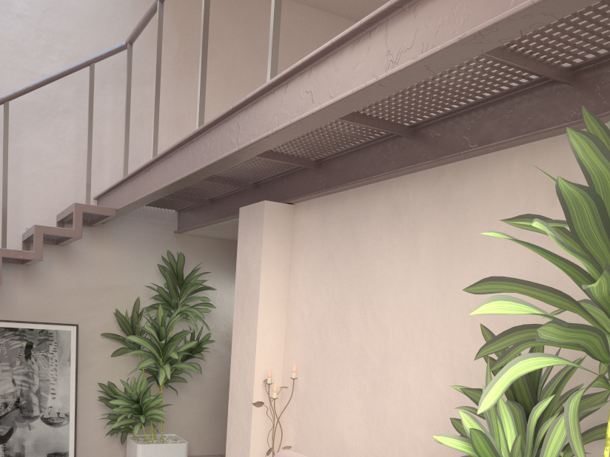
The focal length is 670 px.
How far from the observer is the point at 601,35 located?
6.89 ft

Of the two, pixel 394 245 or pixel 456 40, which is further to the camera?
pixel 394 245

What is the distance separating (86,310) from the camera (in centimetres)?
577

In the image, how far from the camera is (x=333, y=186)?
3708 millimetres

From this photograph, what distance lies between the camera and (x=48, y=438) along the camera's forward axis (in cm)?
534

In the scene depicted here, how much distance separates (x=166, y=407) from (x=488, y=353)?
4.96 meters

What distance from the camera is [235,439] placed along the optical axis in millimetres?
4099

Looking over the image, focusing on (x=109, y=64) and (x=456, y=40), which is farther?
(x=109, y=64)

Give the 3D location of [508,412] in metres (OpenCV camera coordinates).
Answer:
(0.48, 0.42, 1.50)

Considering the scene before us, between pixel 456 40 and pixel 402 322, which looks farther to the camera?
pixel 402 322

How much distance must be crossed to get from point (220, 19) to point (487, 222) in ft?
15.0

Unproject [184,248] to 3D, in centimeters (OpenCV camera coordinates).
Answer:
(-108, 18, 622)

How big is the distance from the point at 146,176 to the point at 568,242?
3386 mm

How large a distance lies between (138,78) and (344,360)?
3.72m

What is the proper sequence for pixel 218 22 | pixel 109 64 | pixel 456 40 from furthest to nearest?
pixel 218 22
pixel 109 64
pixel 456 40

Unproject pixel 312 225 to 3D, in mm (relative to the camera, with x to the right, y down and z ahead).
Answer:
(40, -12, 3910)

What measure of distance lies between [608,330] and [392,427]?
1.67m

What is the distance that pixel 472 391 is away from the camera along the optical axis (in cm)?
177

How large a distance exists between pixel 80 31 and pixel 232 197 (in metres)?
2.06

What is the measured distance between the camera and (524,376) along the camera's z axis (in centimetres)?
181

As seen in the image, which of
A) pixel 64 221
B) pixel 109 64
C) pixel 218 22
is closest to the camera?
pixel 64 221

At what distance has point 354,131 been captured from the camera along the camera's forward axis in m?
3.27

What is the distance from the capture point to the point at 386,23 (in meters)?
2.09
